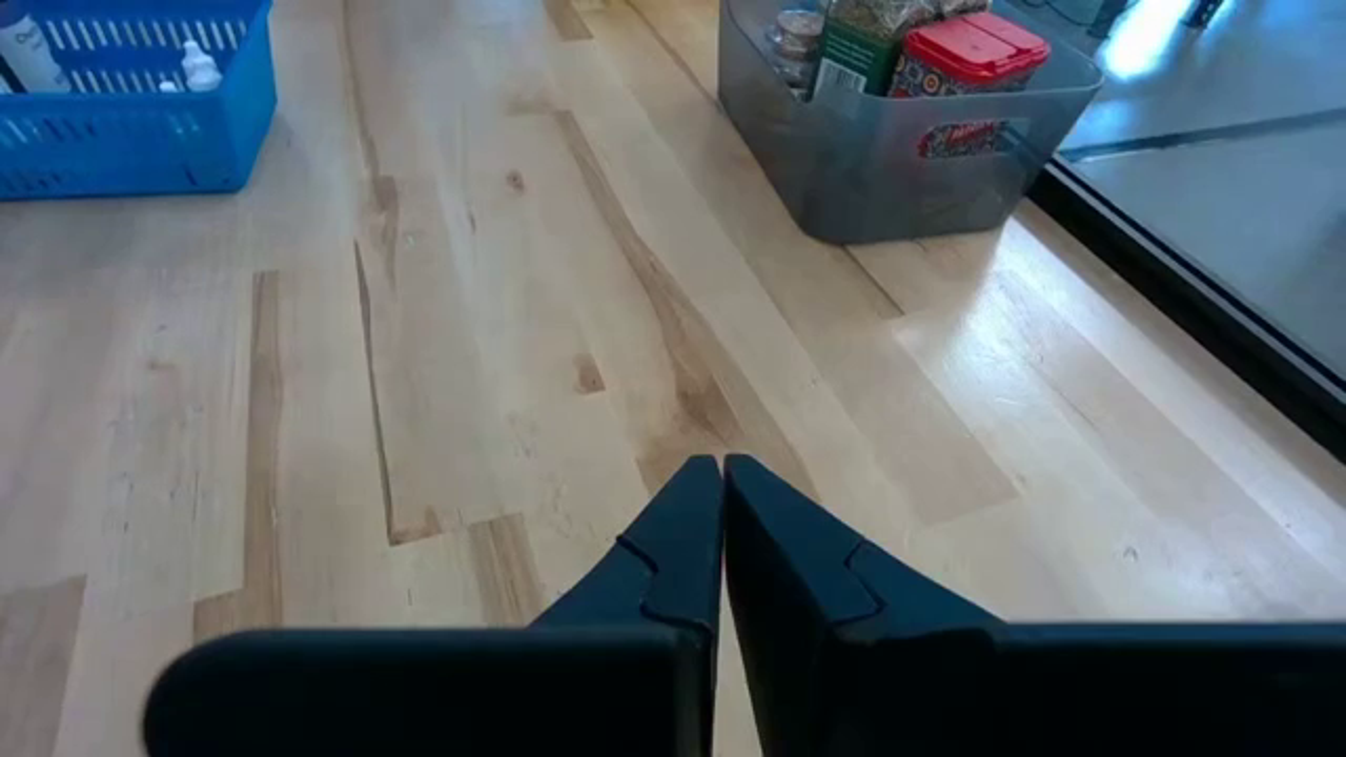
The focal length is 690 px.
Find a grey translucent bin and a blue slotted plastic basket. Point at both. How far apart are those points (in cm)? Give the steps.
Grey translucent bin: pixel (867, 192), depth ≈ 32.3 cm
Blue slotted plastic basket: pixel (110, 139), depth ≈ 30.6 cm
Difference across the image ≈ 34.6 cm
Depth difference = 32.3 - 30.6 = 1.7 cm
Total distance = sqrt(difference across the image^2 + depth difference^2) = sqrt(34.6^2 + 1.7^2) = 34.6 cm
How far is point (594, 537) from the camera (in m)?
0.232
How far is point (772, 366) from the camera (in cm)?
28.9
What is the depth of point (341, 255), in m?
0.317
